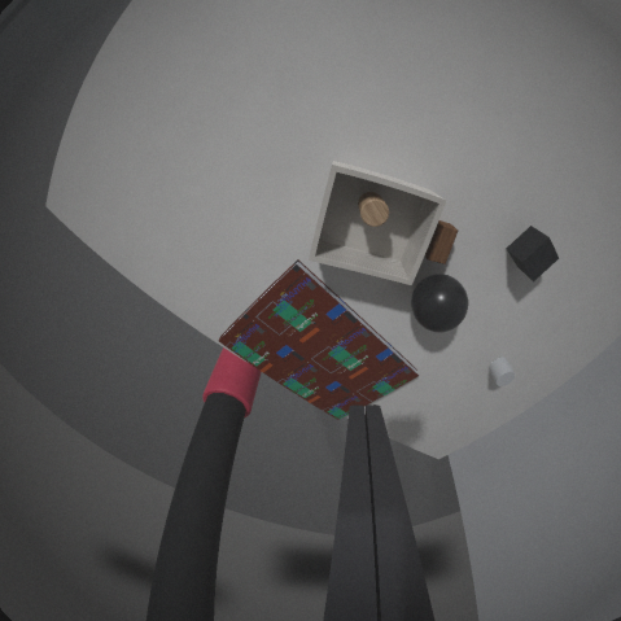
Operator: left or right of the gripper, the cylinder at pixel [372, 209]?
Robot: right
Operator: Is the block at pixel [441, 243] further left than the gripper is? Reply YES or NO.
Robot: NO
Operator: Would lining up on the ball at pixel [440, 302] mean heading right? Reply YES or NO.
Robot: YES
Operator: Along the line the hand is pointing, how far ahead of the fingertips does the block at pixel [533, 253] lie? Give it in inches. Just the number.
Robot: 7.1
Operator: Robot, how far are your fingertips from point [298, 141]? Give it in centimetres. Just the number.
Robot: 24.8
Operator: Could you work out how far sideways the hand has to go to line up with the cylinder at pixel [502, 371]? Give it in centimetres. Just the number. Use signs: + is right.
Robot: 24.0
